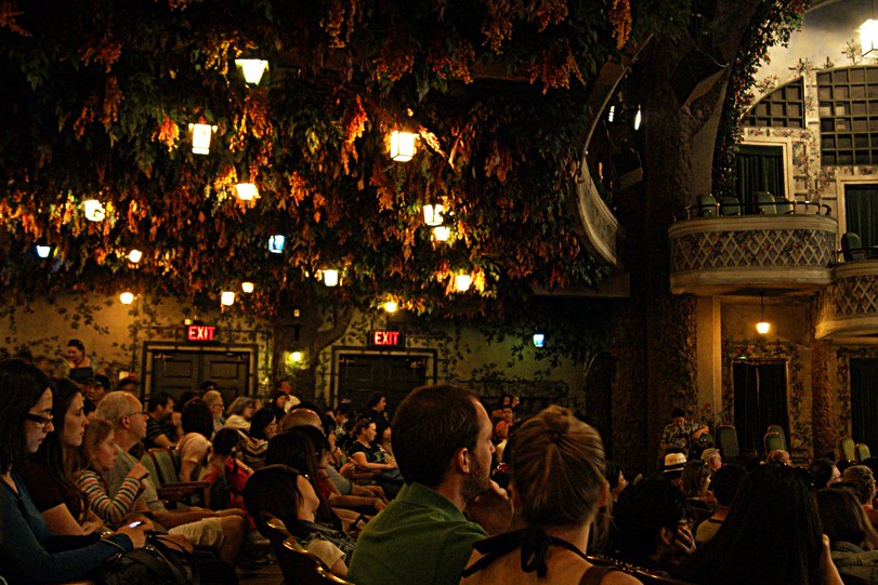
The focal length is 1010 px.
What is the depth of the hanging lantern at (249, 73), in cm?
807.0
